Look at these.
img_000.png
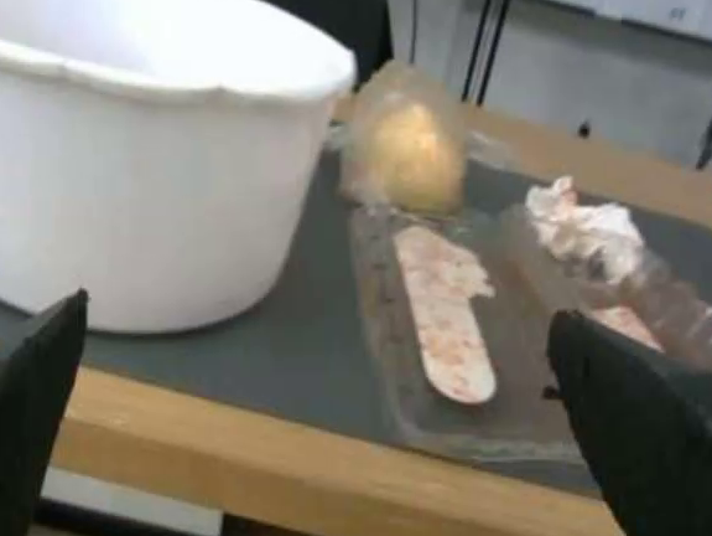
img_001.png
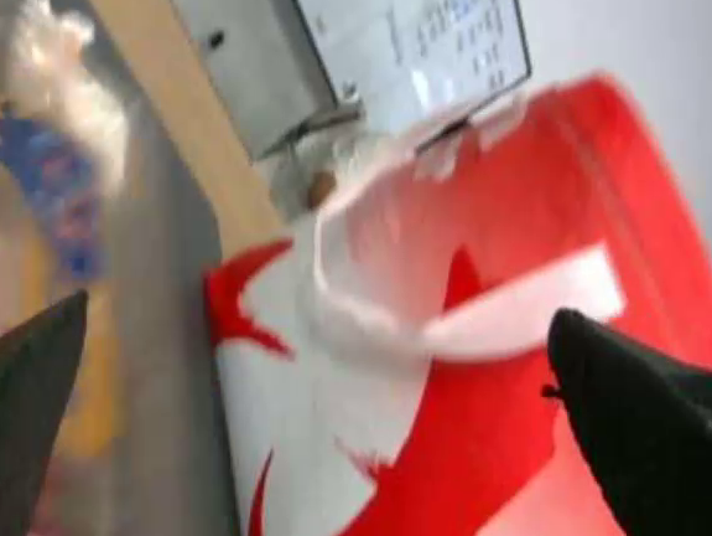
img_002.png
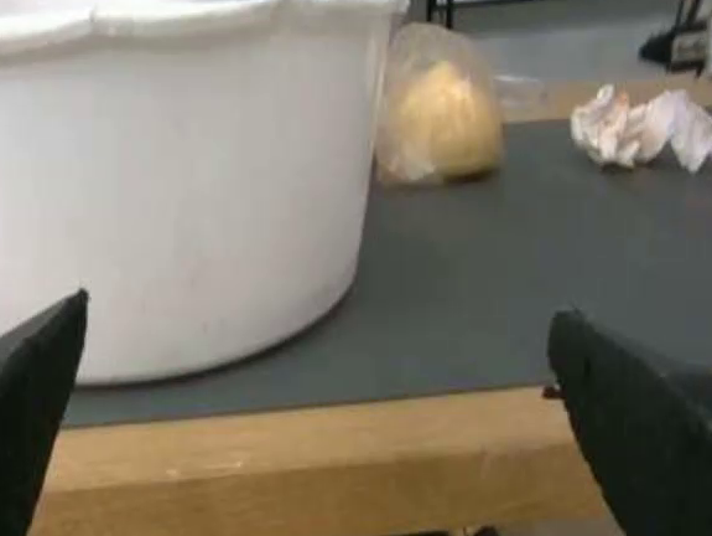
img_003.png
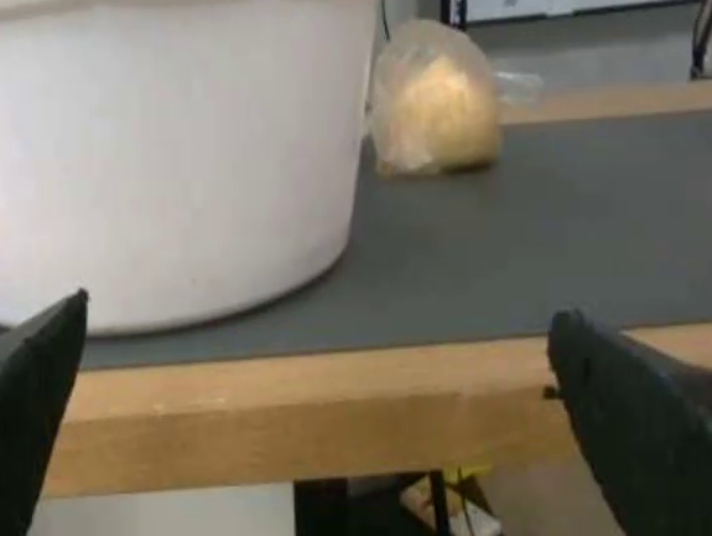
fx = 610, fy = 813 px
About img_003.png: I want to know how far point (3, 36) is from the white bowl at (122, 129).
The distance is about 4.0 centimeters.
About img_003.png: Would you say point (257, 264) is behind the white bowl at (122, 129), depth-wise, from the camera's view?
yes
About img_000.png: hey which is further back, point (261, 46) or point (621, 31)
Point (621, 31) is the more distant one.
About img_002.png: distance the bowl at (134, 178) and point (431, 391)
They're about 11.2 centimeters apart.
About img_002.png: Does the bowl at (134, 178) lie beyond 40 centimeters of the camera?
no
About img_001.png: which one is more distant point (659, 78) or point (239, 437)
Point (659, 78) is the more distant one.
